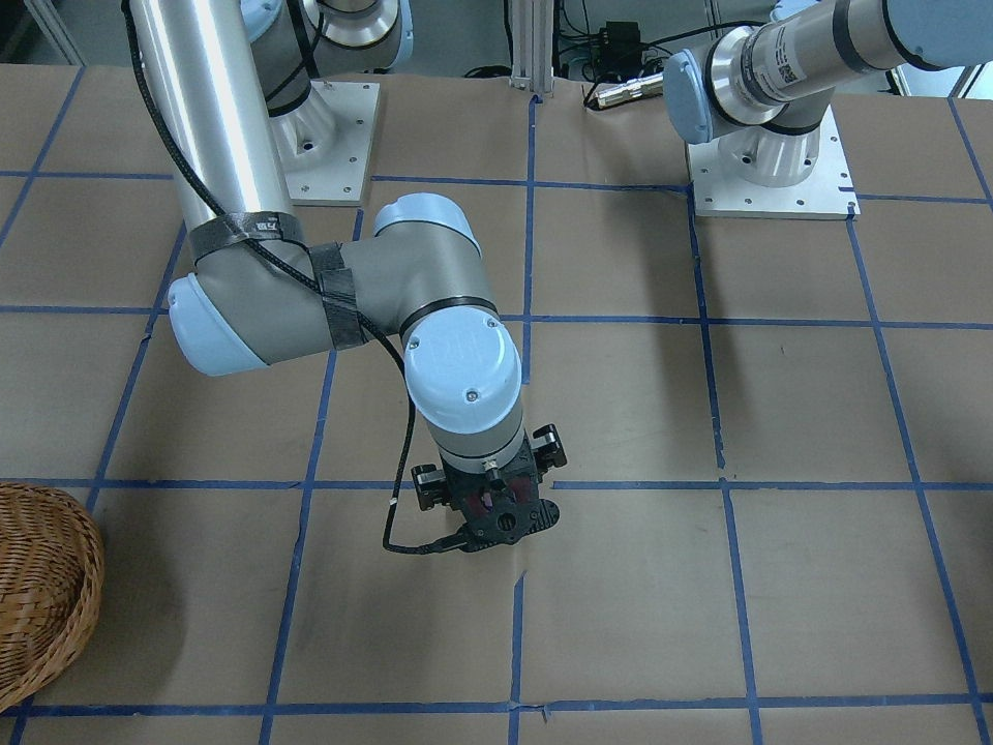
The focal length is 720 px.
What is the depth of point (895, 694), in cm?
75.5
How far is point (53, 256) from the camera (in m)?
0.987
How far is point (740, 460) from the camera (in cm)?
88.0
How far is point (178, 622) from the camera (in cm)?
76.1
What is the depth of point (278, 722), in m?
0.715
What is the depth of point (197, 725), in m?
0.713
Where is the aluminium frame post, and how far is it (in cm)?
(532, 58), 114.5 cm
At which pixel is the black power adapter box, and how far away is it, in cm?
(615, 50), 223.9 cm
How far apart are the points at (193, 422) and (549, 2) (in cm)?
76.6
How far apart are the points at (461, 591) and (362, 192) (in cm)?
60.6
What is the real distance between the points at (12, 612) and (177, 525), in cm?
16.5
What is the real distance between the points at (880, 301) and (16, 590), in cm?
109.1
